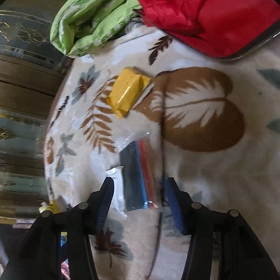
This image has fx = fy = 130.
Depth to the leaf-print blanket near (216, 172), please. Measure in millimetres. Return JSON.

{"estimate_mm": 114}

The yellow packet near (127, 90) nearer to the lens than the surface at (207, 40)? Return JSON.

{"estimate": false}

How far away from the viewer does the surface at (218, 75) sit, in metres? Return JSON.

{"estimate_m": 0.124}

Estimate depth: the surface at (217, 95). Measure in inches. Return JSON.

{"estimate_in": 4.9}

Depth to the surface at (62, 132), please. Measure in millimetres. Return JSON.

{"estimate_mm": 379}

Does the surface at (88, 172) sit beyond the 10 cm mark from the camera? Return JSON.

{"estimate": true}

